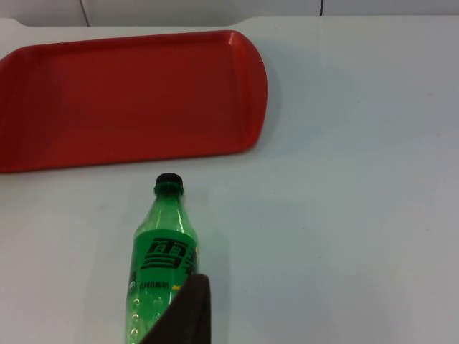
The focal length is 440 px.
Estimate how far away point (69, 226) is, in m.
0.473
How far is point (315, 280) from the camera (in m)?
0.419
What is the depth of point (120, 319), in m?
0.405
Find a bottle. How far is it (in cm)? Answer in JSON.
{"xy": [165, 251], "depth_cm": 37.8}
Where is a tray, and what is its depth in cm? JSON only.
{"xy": [112, 100], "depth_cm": 59.9}
